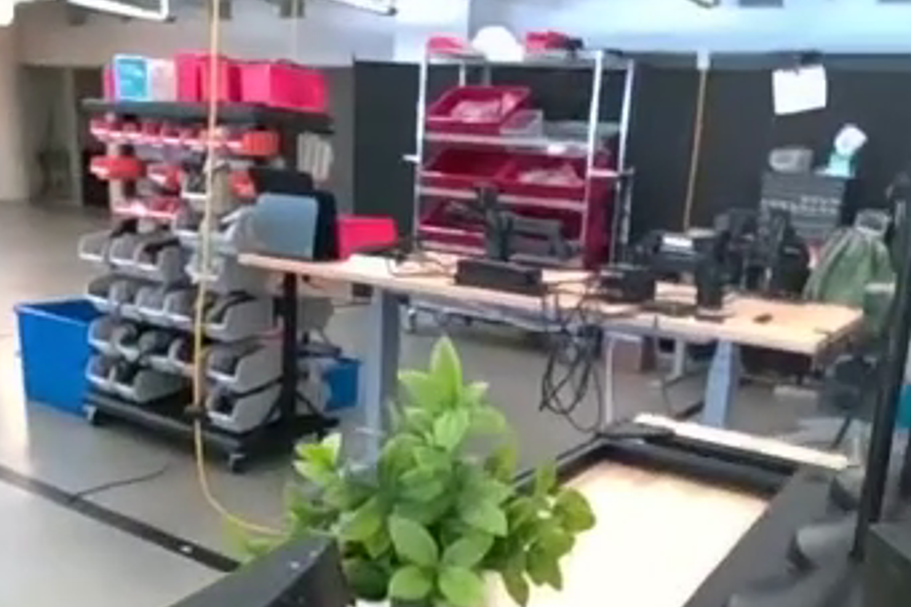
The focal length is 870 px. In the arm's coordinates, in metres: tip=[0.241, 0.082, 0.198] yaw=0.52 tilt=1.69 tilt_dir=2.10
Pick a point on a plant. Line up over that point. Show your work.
Plant: at (428, 514)
Spot straight below the gripper: below the image
Offset right in the image ≈ -0.046 m
Offset up in the image ≈ 0.244 m
Image right, in the arm's axes = (cos(yaw), sin(yaw)) = (cos(0.52), sin(0.52)) = (0.868, 0.497)
Image up, in the arm's axes = (-sin(yaw), cos(yaw)) = (-0.497, 0.868)
Move = offset right × image right + offset up × image up = -0.046 × (0.868, 0.497) + 0.244 × (-0.497, 0.868) = (-0.161, 0.189) m
Target = tip + move = (0.241, 0.082) + (-0.161, 0.189) = (0.080, 0.271) m
Distance to move = √((-0.161)² + 0.189²) = 0.248 m
Already lined up (within 0.02 m)? 0.248 ≥ 0.02, so no
